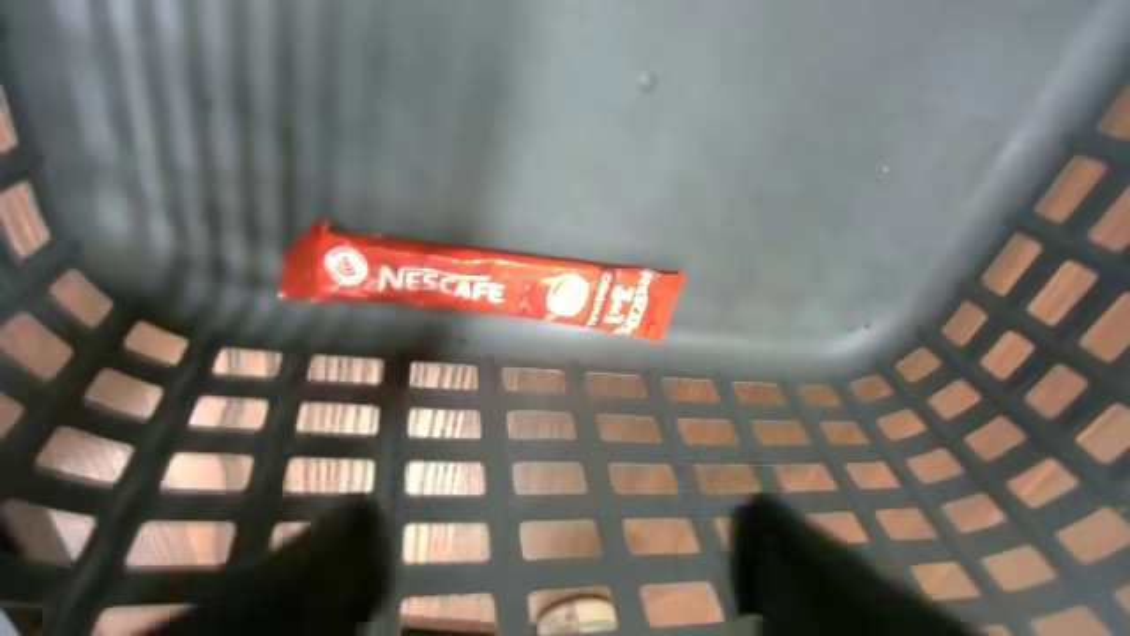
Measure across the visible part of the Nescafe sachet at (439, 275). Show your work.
True size ≈ 15.5 cm
Opposite edges: (284, 258), (677, 303)
Size in pixels = √((677 - 284)² + (303 - 258)²) = 396 px
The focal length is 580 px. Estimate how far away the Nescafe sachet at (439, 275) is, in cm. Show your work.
Distance from the camera = focal length × true size / size in pixels = 580 × 15.5 / 396 = 22.7 cm
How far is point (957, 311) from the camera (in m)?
0.274
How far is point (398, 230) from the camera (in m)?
0.207
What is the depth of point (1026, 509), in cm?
22.2
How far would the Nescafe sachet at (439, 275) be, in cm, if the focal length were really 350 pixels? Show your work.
Distance from the camera = focal length × true size / size in pixels = 350 × 15.5 / 396 = 13.7 cm
